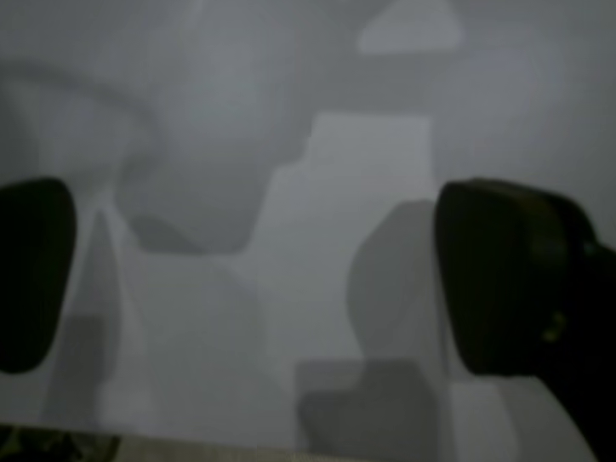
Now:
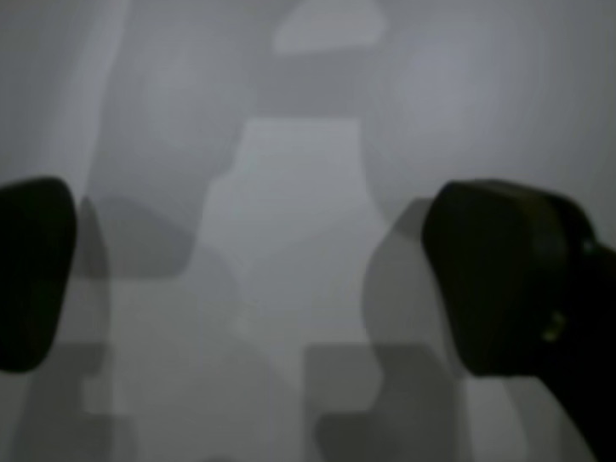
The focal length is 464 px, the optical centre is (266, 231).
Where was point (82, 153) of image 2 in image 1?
[270, 28]
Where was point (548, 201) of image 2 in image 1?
on the gripper
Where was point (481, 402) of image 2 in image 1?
out of view
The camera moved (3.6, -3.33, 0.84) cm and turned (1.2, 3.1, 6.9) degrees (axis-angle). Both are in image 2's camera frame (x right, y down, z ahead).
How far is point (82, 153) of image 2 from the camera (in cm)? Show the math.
In image 1: (270, 28)
Lens distortion: small
With the camera's turn undone = (270, 28) rotated by (-1.2, -3.1, -6.9) degrees = (221, 41)
Shift in x = 221 - 82 = 139 px
Pixels from centre = 221 - 266 = -45 px
Depth = (focal length × move right - pixels from centre × move ahead) / shift = (464 × 3.6 - (-45) × 0.84) / 139 = (1670.4 - (-37.8)) / 139 = 1708.2 / 139 = 12.3 cm
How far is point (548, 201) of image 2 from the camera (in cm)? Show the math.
In image 1: it moves with the camera, so can't triangulate
Depth by eye ≈ 6.7 cm
